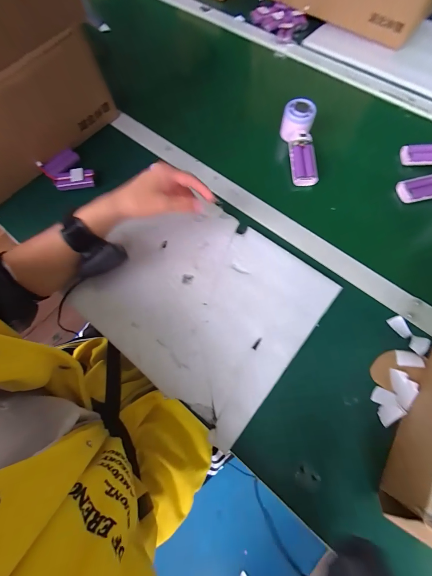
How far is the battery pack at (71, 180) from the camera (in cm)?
47.5
